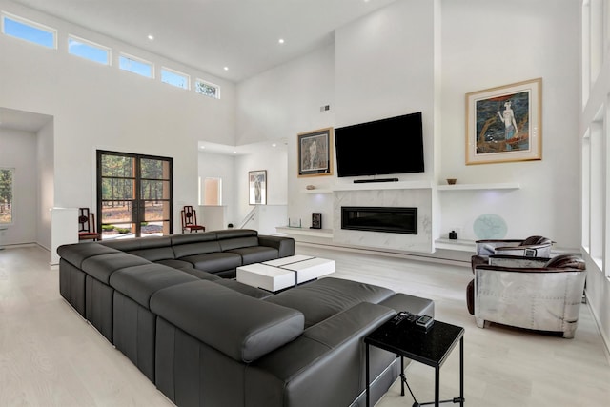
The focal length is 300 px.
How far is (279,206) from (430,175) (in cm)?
535

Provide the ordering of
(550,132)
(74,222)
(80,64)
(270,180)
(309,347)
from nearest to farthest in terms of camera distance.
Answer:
(309,347), (550,132), (74,222), (80,64), (270,180)

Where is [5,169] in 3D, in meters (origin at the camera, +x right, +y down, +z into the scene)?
(-7.44, -0.85, 7.54)

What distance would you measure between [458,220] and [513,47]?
295 centimetres

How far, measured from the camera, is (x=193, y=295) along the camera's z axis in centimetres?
170

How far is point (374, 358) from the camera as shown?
1689 mm

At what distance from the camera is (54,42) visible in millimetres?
6355

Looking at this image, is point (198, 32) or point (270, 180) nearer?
point (198, 32)

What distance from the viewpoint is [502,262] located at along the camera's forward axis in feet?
11.0

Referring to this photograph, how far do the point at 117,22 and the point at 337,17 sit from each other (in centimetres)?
469

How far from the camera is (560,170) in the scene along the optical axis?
455 cm

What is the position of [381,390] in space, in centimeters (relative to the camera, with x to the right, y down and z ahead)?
(45, 110, 180)

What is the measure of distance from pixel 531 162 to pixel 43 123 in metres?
9.77

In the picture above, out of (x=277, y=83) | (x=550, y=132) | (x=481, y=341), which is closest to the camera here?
(x=481, y=341)

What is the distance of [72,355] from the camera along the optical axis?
7.63ft

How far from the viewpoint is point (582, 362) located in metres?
2.28

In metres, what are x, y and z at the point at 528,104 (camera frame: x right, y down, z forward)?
(3.52, -1.56, 4.79)

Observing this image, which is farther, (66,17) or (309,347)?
(66,17)

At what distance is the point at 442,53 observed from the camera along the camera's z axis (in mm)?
5605

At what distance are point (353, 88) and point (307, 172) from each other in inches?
94.8

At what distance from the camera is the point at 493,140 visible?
5078 millimetres

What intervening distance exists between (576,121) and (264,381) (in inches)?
219

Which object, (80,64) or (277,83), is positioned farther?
(277,83)
